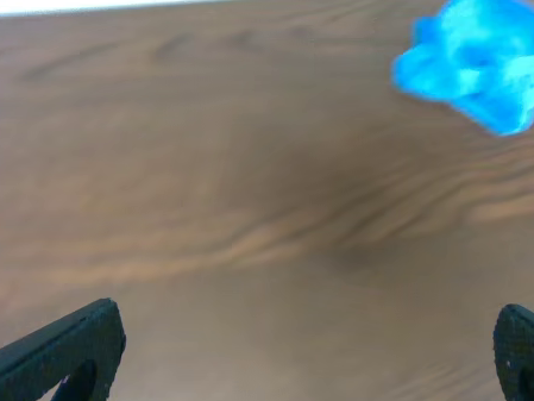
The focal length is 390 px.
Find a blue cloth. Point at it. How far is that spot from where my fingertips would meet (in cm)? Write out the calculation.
Where the fingertips would meet: at (303, 332), depth: about 9.5 cm
Blue cloth: at (491, 61), depth: about 40.4 cm
Forward = object depth - fingertip depth = 40.4 - 9.5 = 30.9 cm
Right of the fingertips: about 19.7 cm
Down from the fingertips: about -17.2 cm
Distance = sqrt(forward^2 + right^2 + down^2) = sqrt(30.9^2 + 19.7^2 + (-17.2)^2) = 40.5 cm
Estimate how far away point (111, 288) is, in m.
0.317
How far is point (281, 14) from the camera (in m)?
0.480
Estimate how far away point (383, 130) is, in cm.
41.0
